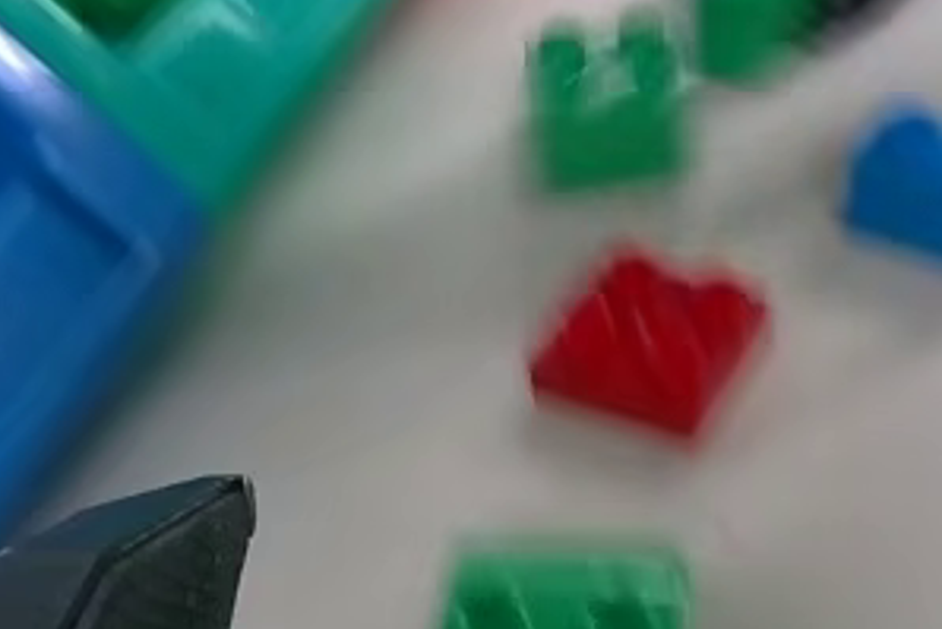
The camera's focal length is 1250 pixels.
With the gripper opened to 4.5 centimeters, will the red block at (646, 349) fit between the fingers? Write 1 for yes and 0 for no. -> 1
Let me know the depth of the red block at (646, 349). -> 20.5 centimeters.
